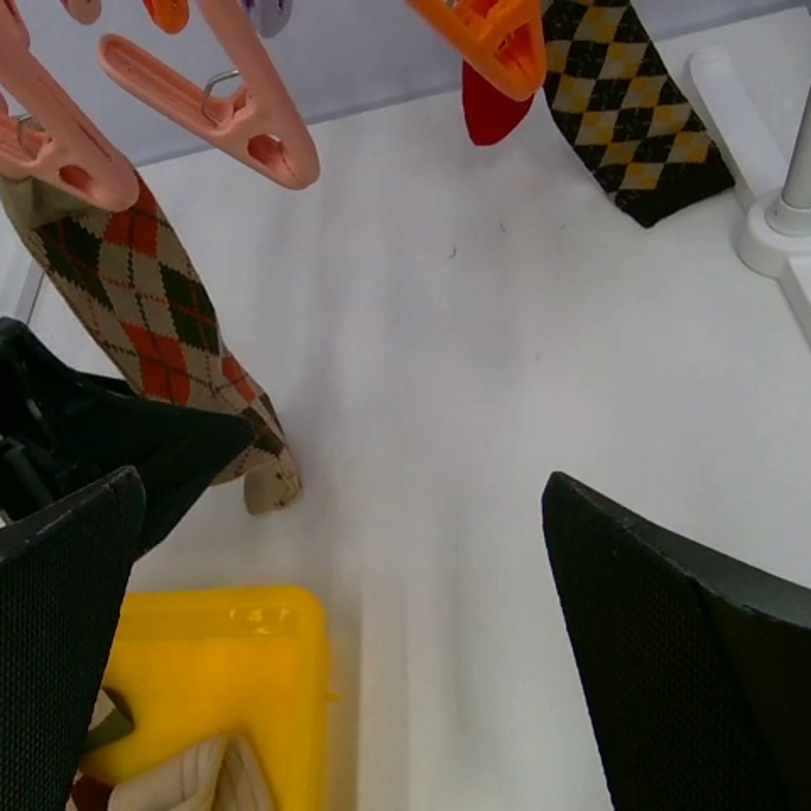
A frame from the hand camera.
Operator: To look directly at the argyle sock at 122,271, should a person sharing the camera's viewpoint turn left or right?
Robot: Left
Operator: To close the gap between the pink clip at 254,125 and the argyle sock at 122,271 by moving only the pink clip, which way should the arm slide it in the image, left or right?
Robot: Left
